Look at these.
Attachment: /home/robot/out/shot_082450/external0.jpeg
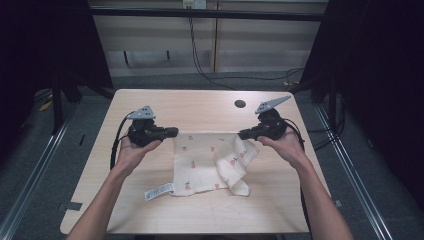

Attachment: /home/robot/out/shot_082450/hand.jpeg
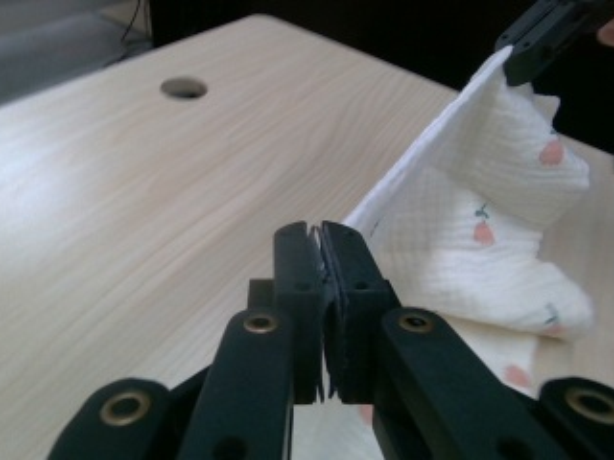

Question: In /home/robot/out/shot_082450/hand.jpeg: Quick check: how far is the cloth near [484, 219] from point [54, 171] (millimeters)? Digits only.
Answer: 322

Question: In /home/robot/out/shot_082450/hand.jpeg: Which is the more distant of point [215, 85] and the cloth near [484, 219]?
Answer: point [215, 85]

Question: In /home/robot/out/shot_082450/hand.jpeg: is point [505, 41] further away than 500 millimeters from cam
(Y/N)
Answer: N

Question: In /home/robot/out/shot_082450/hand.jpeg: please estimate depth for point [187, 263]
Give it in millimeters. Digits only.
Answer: 280

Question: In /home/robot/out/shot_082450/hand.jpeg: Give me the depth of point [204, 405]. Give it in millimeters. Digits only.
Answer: 53

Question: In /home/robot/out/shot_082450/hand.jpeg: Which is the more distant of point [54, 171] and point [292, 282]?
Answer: point [54, 171]

